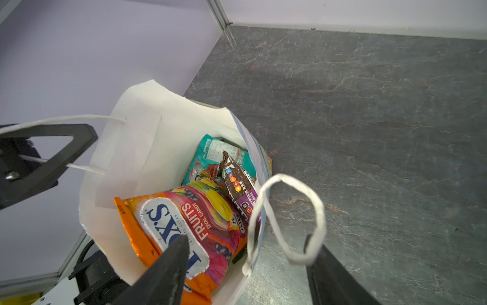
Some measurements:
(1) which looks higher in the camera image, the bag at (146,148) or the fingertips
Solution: the bag at (146,148)
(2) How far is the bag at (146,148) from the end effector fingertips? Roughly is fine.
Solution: 20 cm
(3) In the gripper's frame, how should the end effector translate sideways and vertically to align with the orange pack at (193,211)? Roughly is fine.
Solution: 6 cm to the left / 7 cm down
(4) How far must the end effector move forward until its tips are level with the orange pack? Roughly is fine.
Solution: 9 cm
